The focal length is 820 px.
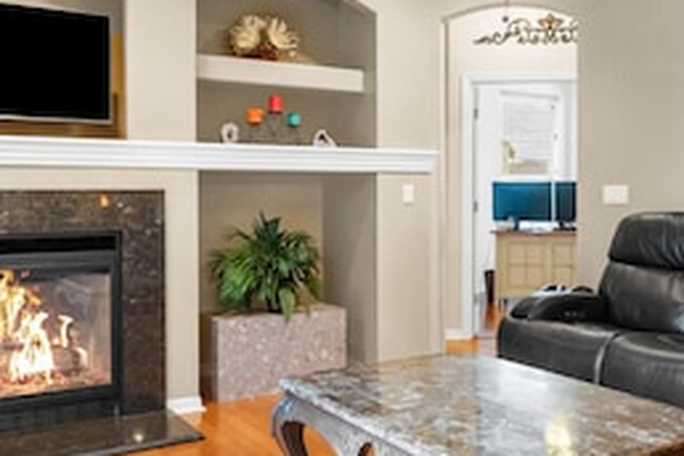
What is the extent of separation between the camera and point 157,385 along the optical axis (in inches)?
179

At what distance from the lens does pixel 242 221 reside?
529cm

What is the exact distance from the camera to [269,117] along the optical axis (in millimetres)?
5265

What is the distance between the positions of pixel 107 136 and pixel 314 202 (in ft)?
4.61

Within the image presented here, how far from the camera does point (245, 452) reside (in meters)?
3.84

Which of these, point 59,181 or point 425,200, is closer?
point 59,181

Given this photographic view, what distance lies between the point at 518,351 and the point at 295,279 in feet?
5.55

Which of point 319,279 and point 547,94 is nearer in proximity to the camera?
point 319,279

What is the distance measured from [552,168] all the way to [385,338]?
3369mm

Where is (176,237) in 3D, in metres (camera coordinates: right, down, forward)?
(-0.81, 0.04, 4.55)

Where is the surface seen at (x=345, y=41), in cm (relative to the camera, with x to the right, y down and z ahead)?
(5, -122, 544)

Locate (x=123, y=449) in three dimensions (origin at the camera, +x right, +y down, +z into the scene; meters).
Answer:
(-0.90, 0.95, 3.89)

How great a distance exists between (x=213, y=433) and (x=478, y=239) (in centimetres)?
357

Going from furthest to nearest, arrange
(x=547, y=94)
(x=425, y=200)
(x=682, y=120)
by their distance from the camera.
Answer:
(x=547, y=94), (x=425, y=200), (x=682, y=120)

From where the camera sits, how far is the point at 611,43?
15.4ft

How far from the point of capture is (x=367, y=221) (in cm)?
518

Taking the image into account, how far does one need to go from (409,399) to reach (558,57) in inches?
194

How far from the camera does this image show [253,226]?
5300 millimetres

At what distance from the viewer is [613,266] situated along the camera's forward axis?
4059 mm

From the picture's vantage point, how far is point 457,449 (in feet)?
6.77

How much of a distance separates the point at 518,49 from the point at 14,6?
12.3 feet

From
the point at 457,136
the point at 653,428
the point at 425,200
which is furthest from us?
the point at 457,136

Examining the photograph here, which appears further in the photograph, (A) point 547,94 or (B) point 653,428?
(A) point 547,94
